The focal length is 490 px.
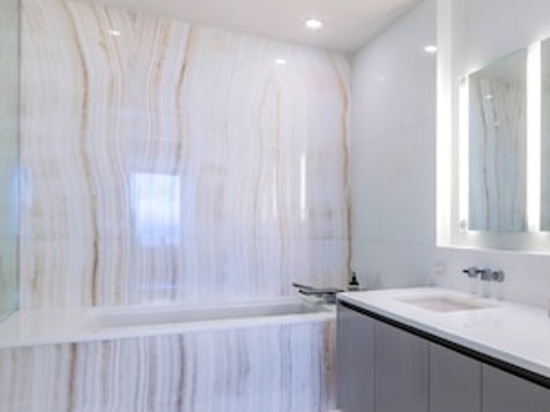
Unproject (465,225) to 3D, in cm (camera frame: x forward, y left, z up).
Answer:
(268, -111, -11)

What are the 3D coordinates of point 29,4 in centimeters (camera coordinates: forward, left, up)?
(367, 149, 127)

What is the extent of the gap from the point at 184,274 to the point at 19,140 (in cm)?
131

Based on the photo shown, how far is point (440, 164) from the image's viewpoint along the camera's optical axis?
111 inches

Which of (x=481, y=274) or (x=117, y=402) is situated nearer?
(x=481, y=274)

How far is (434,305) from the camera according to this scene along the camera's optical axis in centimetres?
243

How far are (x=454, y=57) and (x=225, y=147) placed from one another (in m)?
1.82

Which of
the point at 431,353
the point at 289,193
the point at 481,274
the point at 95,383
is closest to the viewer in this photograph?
the point at 431,353

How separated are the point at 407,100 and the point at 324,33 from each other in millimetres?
970

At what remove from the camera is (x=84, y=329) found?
9.73ft

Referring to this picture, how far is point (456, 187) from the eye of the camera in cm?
281

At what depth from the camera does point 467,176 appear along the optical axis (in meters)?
2.68

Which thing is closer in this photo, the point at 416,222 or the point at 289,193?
the point at 416,222

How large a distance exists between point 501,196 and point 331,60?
7.30 ft

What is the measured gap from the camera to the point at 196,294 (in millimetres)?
3768

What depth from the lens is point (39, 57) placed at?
12.0 feet

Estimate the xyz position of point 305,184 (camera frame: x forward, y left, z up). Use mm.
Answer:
(4045, -281, 168)

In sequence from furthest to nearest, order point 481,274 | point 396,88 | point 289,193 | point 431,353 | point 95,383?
1. point 289,193
2. point 396,88
3. point 95,383
4. point 481,274
5. point 431,353

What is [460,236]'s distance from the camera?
109 inches

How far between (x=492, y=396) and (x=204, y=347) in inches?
74.4

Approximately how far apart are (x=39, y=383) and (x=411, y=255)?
2.17 m

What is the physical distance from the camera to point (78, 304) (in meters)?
3.58
